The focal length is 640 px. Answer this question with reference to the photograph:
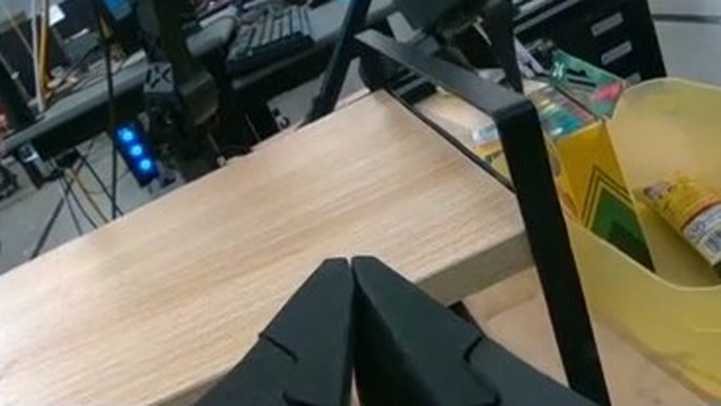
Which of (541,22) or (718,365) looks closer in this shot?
(718,365)

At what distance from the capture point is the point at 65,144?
3.617 ft

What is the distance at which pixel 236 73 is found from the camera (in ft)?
3.48

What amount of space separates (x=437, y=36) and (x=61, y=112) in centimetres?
83.3

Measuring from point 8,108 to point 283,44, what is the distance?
508 mm

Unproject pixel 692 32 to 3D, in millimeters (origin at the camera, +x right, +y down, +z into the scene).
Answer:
(1326, -690, 2654)

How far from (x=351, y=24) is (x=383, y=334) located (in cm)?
68.5

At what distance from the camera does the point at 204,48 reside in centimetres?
105.3

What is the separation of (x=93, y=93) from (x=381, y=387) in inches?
46.04

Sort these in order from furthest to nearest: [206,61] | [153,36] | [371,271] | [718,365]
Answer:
[206,61] → [153,36] → [718,365] → [371,271]

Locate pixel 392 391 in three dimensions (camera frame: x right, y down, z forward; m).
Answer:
(0.004, 0.023, 0.080)

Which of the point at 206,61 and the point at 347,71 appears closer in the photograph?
the point at 347,71

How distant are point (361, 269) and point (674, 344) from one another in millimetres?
251

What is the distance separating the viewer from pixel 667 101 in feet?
1.30

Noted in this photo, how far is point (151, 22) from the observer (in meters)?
0.65

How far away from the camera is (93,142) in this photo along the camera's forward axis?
114.3 centimetres

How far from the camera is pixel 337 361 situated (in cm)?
6.9

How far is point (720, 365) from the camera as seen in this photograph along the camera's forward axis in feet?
0.94

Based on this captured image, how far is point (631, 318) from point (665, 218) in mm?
97

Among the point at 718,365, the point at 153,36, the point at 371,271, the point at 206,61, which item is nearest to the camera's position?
the point at 371,271

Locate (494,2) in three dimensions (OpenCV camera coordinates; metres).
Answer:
(0.107, -0.161, 0.515)

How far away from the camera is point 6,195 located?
4.32 meters

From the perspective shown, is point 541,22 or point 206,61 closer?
point 541,22
